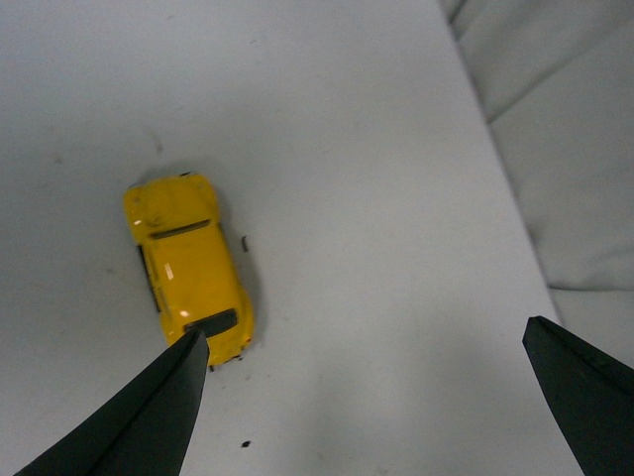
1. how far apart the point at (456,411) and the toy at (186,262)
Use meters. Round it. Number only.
0.20
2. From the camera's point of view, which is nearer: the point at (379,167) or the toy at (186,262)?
toy at (186,262)
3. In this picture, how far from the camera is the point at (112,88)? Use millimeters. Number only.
246
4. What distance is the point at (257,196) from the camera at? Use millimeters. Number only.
260
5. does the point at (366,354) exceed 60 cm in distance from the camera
No
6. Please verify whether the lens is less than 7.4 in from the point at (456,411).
No
